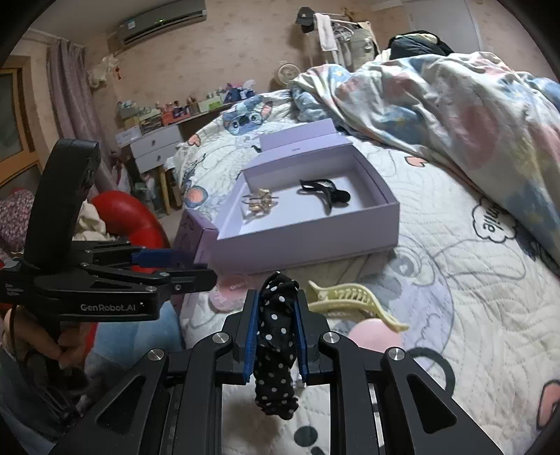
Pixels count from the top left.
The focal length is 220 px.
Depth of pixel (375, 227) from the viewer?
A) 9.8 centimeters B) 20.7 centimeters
B
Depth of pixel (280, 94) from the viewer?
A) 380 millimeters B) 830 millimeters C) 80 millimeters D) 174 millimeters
B
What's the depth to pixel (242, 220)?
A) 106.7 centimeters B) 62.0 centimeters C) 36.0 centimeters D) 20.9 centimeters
C
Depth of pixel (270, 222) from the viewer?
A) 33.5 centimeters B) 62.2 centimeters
A
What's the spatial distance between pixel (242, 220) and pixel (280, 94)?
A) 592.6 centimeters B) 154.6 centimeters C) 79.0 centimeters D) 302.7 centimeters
C
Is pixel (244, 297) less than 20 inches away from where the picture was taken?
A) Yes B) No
A
